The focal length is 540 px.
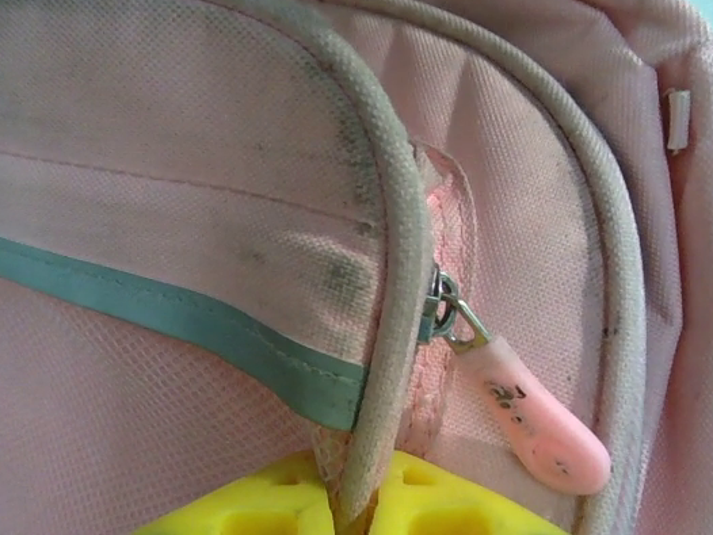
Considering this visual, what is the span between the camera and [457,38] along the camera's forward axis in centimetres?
11.9

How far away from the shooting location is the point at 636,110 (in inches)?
4.06

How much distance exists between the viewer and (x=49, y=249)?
0.103 m

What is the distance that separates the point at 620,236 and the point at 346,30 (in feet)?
0.252

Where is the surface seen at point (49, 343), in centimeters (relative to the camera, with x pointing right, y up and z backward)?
(-6.4, -1.6, -10.7)

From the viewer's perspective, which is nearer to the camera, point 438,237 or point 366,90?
point 366,90

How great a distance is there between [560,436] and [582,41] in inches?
3.05

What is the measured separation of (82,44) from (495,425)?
0.097 m

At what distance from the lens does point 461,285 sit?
100 mm

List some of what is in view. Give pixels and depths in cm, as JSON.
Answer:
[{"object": "student bag", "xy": [103, 425], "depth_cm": 10.2}]

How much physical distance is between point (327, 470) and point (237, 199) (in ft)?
0.151

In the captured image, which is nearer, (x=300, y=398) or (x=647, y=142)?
(x=300, y=398)

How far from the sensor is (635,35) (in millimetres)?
105

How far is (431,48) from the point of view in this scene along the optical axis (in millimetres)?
119

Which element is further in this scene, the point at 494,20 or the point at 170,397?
the point at 494,20

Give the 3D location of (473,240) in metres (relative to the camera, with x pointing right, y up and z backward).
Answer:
(0.022, 0.005, -0.102)

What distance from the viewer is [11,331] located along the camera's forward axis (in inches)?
4.35

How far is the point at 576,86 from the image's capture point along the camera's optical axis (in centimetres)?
11.1
